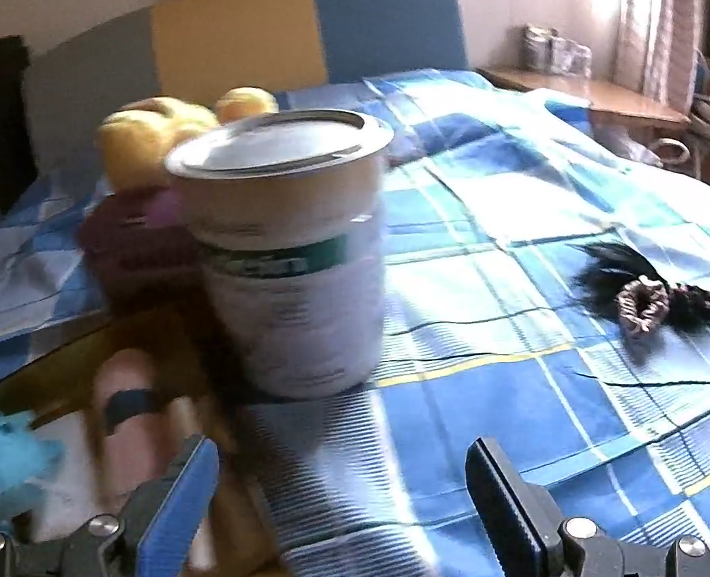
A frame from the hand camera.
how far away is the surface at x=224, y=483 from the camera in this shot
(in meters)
0.189 m

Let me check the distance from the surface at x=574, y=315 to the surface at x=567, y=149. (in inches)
14.7 in

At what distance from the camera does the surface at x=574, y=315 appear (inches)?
13.3 in

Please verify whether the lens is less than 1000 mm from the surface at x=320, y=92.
yes

